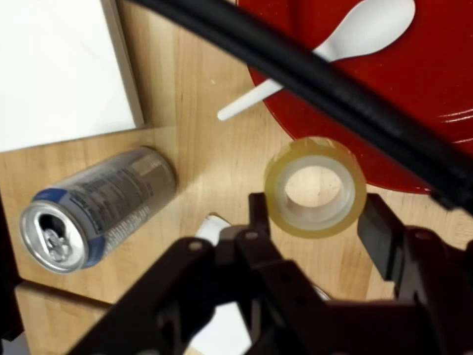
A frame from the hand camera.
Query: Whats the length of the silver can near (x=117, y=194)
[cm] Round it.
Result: 13 cm
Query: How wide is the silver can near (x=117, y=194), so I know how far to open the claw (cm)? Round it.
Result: 6 cm
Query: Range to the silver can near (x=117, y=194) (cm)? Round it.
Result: 27 cm
